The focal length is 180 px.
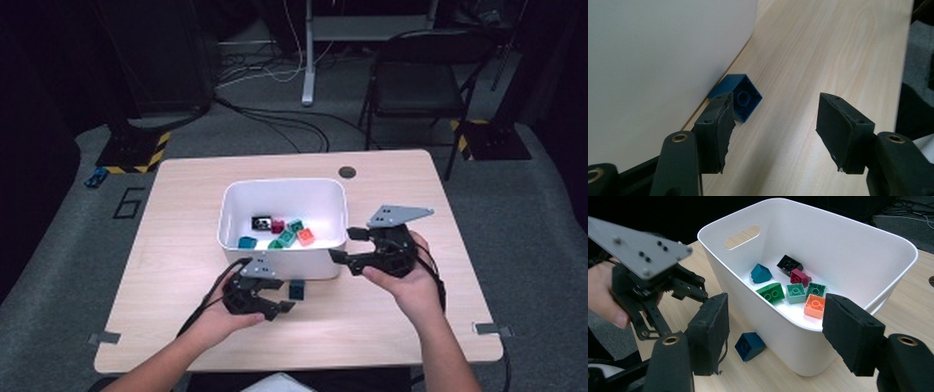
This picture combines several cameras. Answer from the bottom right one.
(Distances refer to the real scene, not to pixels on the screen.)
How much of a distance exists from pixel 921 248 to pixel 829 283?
5.019 ft

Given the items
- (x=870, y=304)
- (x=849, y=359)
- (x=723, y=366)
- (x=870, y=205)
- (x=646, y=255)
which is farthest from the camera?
(x=870, y=205)

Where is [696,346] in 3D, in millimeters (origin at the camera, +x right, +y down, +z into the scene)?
(-24, 20, 68)

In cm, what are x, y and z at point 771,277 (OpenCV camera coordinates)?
(2.3, -3.6, 38.5)

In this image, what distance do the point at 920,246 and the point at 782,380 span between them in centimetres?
172.2

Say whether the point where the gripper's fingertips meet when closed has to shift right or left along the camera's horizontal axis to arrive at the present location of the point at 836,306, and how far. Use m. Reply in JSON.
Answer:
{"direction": "right", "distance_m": 0.028}

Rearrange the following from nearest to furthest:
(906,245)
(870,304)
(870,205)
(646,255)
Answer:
1. (870,304)
2. (646,255)
3. (906,245)
4. (870,205)

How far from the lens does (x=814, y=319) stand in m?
0.31

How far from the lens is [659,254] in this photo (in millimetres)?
182

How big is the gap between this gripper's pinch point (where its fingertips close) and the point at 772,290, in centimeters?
21.9

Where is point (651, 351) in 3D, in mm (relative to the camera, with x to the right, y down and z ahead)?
(-195, 103, 314)

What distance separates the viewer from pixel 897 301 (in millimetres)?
326

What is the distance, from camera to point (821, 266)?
1.115 feet

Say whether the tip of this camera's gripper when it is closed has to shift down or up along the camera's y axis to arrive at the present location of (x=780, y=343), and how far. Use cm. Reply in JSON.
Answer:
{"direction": "down", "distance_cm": 5.4}

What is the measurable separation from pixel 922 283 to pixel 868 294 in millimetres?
172

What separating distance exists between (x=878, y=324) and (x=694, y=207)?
0.99 m

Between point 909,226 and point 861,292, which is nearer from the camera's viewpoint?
point 861,292

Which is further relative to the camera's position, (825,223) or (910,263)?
(825,223)

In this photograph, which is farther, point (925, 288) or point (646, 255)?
point (925, 288)

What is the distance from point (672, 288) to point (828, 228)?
25.1 centimetres

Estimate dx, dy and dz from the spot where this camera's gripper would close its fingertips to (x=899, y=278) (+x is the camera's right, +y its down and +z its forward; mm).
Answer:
(123, -21, 55)

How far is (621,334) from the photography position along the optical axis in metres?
1.10

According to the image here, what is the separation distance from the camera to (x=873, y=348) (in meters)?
0.07

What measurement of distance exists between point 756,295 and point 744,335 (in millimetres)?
121

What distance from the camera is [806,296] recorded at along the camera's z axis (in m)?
0.33

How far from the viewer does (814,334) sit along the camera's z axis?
14.9 cm

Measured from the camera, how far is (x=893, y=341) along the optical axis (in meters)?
0.06
